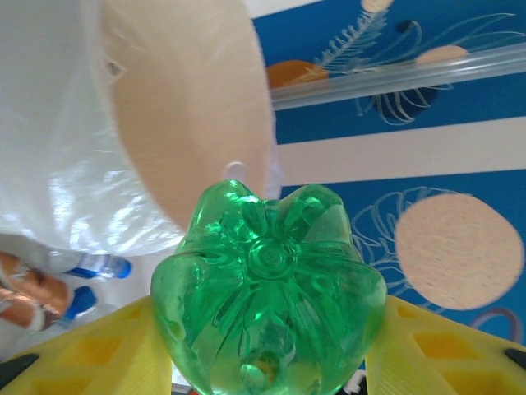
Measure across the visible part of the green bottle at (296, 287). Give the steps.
Real size ≈ 6.0 cm
Edge pixels: (151, 287), (385, 287)
Size in pixels = 385 − 151 = 234 px
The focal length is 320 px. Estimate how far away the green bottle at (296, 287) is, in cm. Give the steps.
Distance = focal length × real size / size in pixels = 320 × 6.0 / 234 = 8.2 cm
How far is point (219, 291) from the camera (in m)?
0.08
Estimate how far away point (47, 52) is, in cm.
13.9
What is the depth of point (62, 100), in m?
0.14
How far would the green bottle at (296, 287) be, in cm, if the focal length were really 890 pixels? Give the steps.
Distance = focal length × real size / size in pixels = 890 × 6.0 / 234 = 22.8 cm
